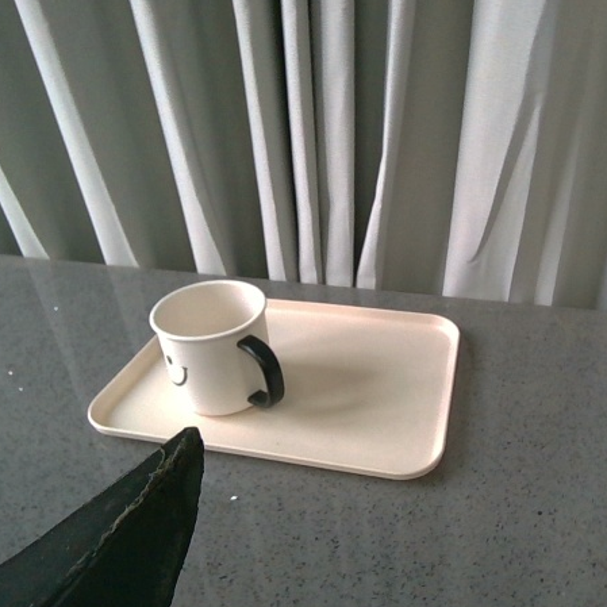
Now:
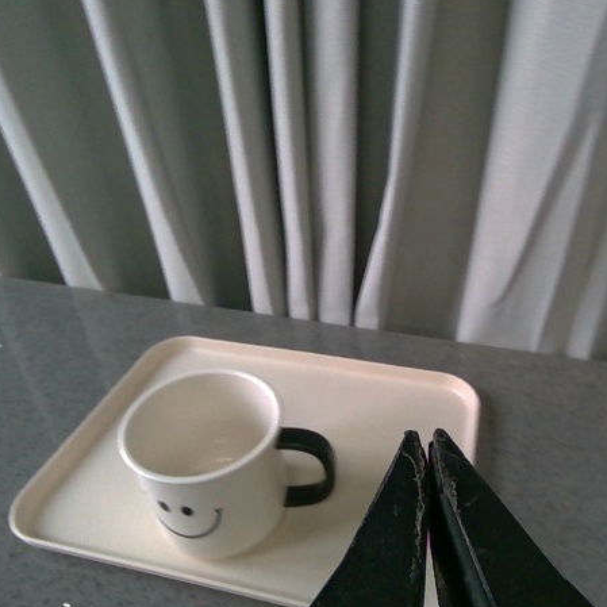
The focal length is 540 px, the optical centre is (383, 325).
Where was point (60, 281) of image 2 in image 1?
[102, 262]
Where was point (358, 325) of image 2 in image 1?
[359, 286]
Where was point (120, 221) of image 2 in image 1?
[156, 206]
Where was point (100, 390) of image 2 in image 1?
[146, 337]
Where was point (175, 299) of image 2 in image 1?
[202, 272]
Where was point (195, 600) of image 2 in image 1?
[238, 467]
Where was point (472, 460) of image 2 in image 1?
[454, 374]
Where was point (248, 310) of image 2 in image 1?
[265, 278]
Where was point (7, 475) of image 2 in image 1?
[78, 393]
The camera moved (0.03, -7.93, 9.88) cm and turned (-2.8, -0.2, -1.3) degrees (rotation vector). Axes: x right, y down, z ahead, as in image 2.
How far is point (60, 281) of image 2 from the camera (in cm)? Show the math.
In image 1: (102, 262)
Lens distortion: small
Corrected for the turn = (102, 262) rotated by (2.8, 0.2, 1.3) degrees = (104, 229)
Disparity in y = 229 - 281 = -52 px
Pixels from centre = 229 - 325 = -96 px
Depth = (focal length * move down - pixels from centre * move ahead) / disparity = (540 * (-7.93) - (-96) * 9.88) / (-52) = (-4282.2 - (-948.48)) / (-52) = -3333.72 / (-52) = 64.1 cm
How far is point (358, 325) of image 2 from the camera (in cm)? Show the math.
In image 1: (359, 286)
Lens distortion: small
Corrected for the turn = (359, 286) rotated by (2.8, 0.2, 1.3) degrees = (362, 259)
Disparity in y = 259 - 325 = -66 px
Pixels from centre = 259 - 325 = -66 px
Depth = (focal length * move down - pixels from centre * move ahead) / disparity = (540 * (-7.93) - (-66) * 9.88) / (-66) = (-4282.2 - (-652.08)) / (-66) = -3630.12 / (-66) = 55.0 cm
